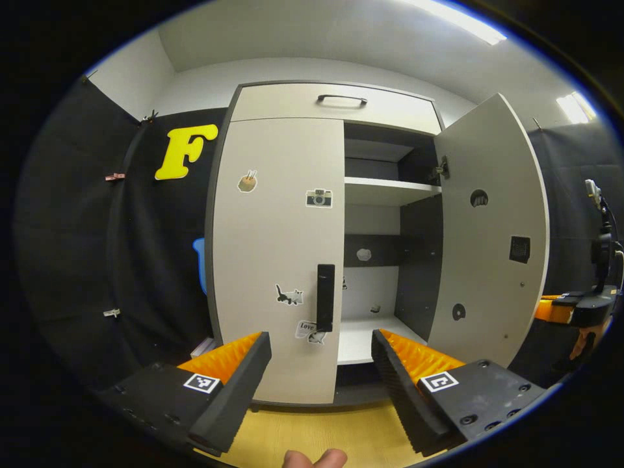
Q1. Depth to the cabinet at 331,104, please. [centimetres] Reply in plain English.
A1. From where the picture was taken, the cabinet at 331,104 is about 39.7 cm away.

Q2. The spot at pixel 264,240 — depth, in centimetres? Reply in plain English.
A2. Relative to the camera, the spot at pixel 264,240 sits at a depth of 37.8 cm.

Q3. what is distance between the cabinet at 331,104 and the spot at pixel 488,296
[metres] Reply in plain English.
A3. A straight line from the cabinet at 331,104 to the spot at pixel 488,296 would be 0.547 m long.

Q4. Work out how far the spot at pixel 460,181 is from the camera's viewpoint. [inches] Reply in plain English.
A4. From where the picture was taken, the spot at pixel 460,181 is about 12.9 in away.

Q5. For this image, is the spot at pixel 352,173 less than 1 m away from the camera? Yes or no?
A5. Yes.

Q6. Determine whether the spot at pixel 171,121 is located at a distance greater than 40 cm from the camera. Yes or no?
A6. Yes.

